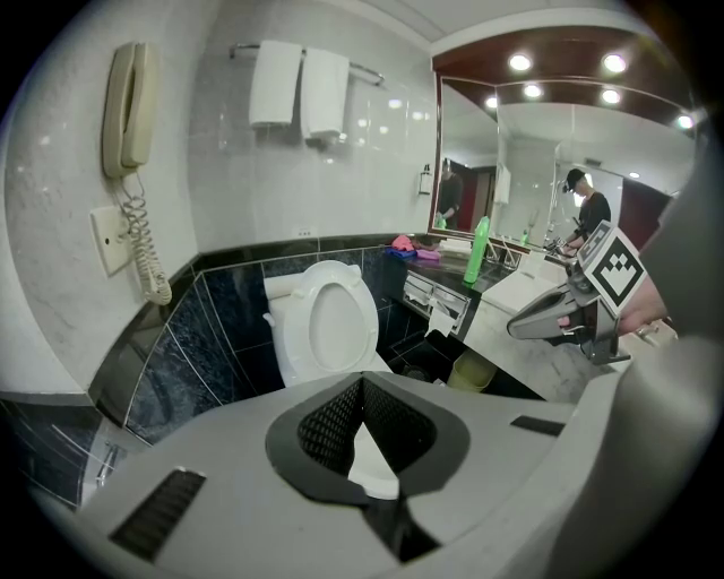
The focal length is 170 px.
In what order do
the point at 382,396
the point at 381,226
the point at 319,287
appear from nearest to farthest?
the point at 382,396 < the point at 319,287 < the point at 381,226

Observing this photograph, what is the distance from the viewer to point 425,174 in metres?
0.778

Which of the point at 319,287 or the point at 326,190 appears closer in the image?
the point at 319,287

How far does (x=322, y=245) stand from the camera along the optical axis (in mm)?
712

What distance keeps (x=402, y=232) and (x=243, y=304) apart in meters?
0.864

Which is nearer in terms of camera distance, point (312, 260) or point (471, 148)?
point (312, 260)

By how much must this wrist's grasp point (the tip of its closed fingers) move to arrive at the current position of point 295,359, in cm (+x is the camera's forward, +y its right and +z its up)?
(40.6, -21.6, -17.9)

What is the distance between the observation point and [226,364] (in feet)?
1.761

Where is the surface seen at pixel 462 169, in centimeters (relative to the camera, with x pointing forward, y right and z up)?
(91.1, 68.9, 80.2)

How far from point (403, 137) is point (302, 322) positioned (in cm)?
95.8

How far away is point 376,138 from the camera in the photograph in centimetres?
61.6

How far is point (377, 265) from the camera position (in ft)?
3.005

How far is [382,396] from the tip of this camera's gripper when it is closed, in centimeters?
2.8

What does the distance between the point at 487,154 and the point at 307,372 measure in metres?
1.738

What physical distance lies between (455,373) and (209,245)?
1.224 metres

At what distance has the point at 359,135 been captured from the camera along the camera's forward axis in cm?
57.8

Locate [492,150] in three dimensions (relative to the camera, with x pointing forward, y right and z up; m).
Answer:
(0.862, 0.980, 1.013)

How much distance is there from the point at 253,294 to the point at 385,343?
98.6 centimetres

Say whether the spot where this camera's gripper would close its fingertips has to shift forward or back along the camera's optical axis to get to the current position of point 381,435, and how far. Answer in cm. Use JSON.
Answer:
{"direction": "back", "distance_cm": 2.9}

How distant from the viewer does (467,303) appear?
21.82 inches

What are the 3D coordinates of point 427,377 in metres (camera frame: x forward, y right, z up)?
(1.078, 0.474, -0.629)

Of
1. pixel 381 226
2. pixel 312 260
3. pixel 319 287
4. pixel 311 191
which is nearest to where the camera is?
pixel 319 287

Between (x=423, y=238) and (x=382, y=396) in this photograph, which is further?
(x=423, y=238)

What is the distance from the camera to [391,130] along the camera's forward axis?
2.070 ft

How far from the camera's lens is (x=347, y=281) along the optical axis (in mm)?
573

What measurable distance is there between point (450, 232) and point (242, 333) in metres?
1.262

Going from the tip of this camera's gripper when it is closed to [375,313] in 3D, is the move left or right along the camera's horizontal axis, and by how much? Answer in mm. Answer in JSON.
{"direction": "right", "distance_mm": 51}
